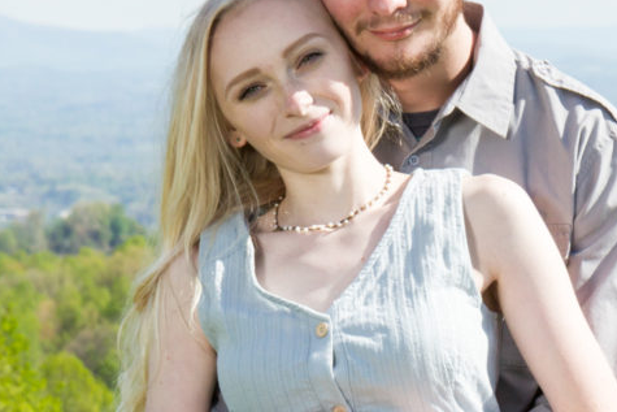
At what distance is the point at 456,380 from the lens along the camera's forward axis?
2.36 meters

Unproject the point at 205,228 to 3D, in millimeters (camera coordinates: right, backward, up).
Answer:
(-201, -2710, -43)

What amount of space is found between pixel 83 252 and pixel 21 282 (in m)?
7.33

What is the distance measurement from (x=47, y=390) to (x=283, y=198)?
110 ft

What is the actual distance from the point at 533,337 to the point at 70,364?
123 feet

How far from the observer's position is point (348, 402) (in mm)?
2398

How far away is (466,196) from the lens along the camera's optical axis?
2497 mm

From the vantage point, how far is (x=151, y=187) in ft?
9.51

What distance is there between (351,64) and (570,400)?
30.6 inches

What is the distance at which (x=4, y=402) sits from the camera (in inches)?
921

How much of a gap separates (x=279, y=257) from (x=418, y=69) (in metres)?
0.50

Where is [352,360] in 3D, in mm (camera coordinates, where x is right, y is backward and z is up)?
(76, -2371, -266)

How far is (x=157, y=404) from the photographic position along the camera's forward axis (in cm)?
259

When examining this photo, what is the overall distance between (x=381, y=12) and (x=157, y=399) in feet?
2.79

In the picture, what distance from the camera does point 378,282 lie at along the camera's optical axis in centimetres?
243

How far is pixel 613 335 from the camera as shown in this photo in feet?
8.54

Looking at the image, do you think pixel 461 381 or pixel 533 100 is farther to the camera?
pixel 533 100

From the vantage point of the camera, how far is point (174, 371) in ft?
8.46

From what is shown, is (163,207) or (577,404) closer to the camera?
(577,404)

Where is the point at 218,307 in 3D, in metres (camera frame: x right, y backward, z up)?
(-0.16, -2.52, -0.18)
